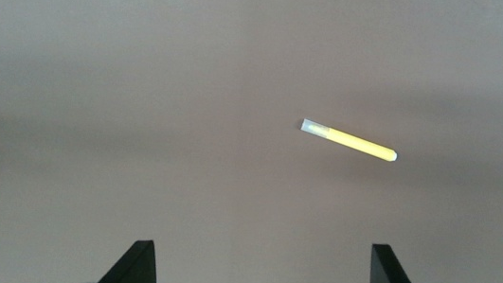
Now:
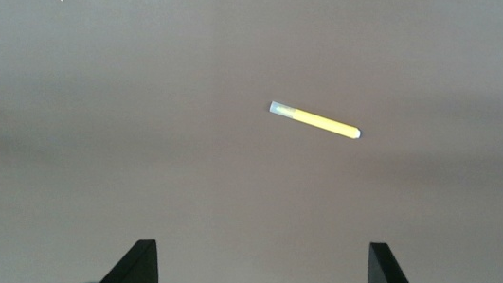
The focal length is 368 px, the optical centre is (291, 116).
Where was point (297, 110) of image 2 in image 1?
[331, 129]
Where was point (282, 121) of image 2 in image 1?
[313, 139]
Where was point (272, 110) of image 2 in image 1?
[303, 128]
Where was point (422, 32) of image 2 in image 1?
[470, 51]
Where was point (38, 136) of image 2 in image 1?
[37, 147]
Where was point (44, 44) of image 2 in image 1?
[50, 44]
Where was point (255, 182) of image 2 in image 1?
[279, 203]
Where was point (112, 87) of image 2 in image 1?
[125, 96]
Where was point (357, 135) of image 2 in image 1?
[394, 158]
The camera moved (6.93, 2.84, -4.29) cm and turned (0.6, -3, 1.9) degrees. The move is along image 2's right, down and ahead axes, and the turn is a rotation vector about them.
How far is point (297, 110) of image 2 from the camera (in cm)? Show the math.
Same point in image 1: (331, 129)
Lens distortion: small
With the camera's turn undone = (331, 129) rotated by (-0.6, 3, -1.9) degrees = (351, 131)
Shift in x = 351 - 297 = 54 px
Pixels from centre = 351 - 291 = 60 px
Depth = (focal length · move right - pixels from centre · move ahead) / shift = (368 · 6.93 - 60 · (-4.29)) / 54 = (2550.24 - (-257.4)) / 54 = 2807.64 / 54 = 52.0 cm
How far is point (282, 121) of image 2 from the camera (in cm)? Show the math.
Same point in image 1: (313, 139)
Lens distortion: small
With the camera's turn undone = (313, 139) rotated by (-0.6, 3, -1.9) degrees = (333, 142)
Shift in x = 333 - 282 = 51 px
Pixels from centre = 333 - 291 = 42 px
Depth = (focal length · move right - pixels from centre · move ahead) / shift = (368 · 6.93 - 42 · (-4.29)) / 51 = (2550.24 - (-180.18)) / 51 = 2730.42 / 51 = 53.5 cm
